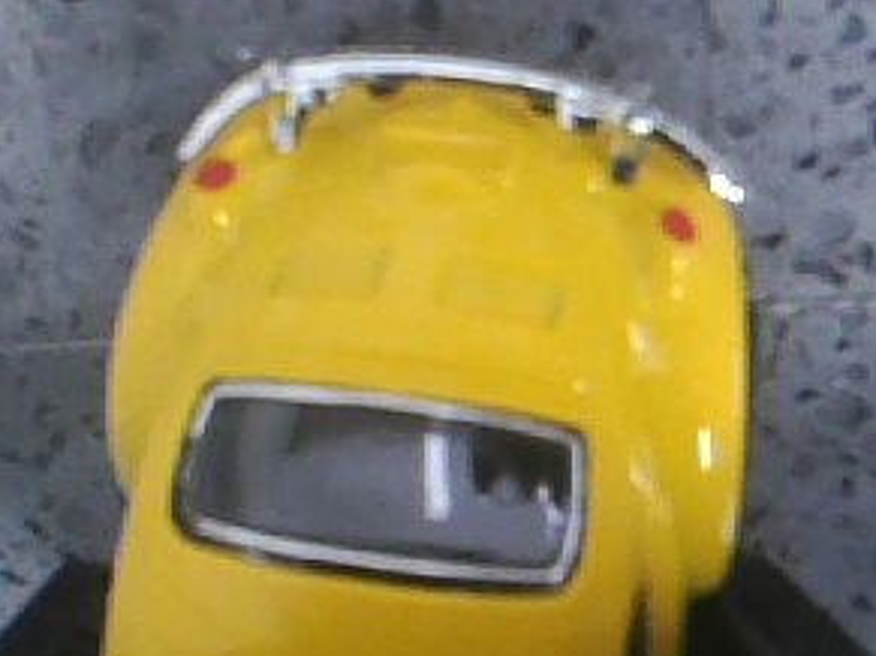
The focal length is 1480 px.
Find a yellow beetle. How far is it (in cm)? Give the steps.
Position in the image: (431, 356)
Opposite edges: (117, 574), (688, 596)
Apparent size = sqrt((688 - 117)^2 + (596 - 574)^2) = 571 px
True size: about 3.8 cm
Distance = focal length * true size / apparent size = 1480 * 3.8 / 571 = 9.8 cm
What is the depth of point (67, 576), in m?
0.105
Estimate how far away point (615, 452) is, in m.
0.094
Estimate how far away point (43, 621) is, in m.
0.097
